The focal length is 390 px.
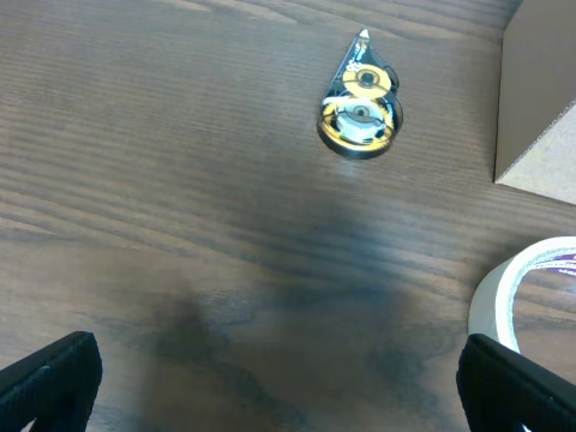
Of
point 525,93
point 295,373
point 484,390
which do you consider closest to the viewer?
point 484,390

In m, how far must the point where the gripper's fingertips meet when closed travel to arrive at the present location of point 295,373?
0.078

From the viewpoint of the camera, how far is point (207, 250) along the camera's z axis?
7.40 inches

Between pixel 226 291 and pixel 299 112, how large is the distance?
0.376ft

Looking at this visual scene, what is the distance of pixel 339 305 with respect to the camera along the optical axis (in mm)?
180

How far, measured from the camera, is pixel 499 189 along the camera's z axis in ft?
0.707

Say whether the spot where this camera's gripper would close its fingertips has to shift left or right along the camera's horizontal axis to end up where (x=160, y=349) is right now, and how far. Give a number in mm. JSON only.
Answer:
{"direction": "left", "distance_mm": 51}

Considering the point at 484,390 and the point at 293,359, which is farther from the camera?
the point at 293,359

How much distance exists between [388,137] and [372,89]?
3.2 cm

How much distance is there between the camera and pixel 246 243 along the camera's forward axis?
0.191 m

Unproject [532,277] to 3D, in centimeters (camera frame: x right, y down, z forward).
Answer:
(11.9, 3.0, 19.2)

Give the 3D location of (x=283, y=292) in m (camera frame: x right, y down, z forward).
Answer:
(-0.002, 0.035, 0.181)

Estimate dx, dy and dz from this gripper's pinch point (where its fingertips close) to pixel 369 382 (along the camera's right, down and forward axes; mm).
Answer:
(38, 37, 70)

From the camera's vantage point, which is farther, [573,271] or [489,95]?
[489,95]

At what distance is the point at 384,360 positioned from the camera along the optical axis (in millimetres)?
170

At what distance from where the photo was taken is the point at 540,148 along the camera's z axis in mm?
185

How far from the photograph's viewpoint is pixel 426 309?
0.182m

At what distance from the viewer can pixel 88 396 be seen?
0.091 m

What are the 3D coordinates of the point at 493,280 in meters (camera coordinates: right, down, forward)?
(0.090, 0.028, 0.172)

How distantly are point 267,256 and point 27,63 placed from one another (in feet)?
0.645

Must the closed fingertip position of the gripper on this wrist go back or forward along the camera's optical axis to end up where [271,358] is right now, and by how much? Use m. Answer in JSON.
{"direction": "forward", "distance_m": 0.072}

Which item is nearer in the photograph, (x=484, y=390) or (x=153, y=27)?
(x=484, y=390)

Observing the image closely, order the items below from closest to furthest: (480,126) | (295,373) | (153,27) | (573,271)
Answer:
(295,373), (573,271), (480,126), (153,27)

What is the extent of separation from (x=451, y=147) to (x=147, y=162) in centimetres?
17.2

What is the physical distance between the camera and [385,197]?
0.208 meters

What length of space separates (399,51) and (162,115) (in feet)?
0.525

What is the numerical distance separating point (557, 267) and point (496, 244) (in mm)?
28
